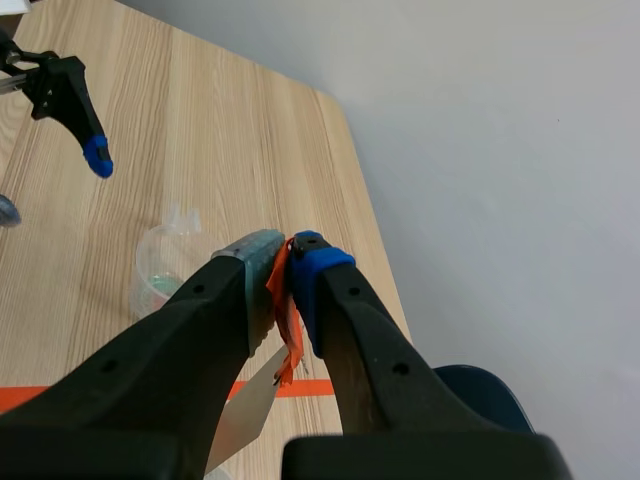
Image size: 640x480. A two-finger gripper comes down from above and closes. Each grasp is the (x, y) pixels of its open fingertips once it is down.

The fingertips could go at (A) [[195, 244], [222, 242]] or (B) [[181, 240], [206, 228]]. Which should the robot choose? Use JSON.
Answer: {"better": "B", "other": "misses"}

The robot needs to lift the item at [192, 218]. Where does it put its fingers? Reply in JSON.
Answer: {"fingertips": [[175, 232], [202, 223]]}

